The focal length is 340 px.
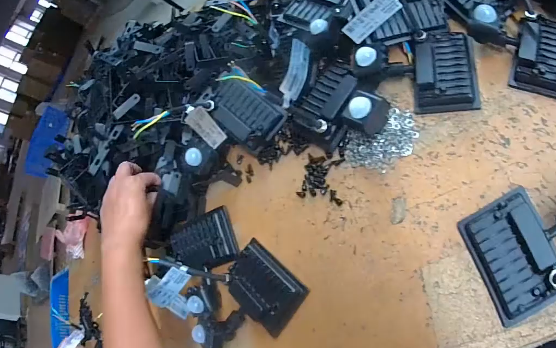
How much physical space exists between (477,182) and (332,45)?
0.808 ft

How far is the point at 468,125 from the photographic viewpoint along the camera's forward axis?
12.06 inches

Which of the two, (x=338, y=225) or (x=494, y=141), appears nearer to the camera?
(x=494, y=141)

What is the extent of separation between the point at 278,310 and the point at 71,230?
0.72 m

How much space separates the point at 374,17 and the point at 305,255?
0.28 meters

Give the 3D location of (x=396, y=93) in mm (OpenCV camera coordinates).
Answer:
(135, -98, 369)

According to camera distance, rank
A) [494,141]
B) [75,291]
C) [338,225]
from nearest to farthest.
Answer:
1. [494,141]
2. [338,225]
3. [75,291]

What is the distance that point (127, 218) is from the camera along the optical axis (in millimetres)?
352

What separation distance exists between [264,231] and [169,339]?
0.817 feet

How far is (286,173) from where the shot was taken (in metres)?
0.43

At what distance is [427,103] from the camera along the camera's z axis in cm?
32.6

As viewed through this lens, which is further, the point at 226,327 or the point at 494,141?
the point at 226,327

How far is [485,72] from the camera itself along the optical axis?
1.015 feet

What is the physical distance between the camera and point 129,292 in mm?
302

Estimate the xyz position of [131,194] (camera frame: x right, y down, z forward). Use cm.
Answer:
(-17.4, 1.9, 37.1)

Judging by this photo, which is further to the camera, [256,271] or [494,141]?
[256,271]

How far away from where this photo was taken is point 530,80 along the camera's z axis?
10.26 inches

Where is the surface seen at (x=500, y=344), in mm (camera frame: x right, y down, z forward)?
(194, 142, 217)

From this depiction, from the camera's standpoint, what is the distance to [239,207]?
466 mm

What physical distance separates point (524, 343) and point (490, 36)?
1.009 feet

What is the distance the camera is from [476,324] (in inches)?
9.37

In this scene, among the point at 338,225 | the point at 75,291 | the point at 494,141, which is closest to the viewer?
the point at 494,141

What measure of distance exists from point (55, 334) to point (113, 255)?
123.7 cm
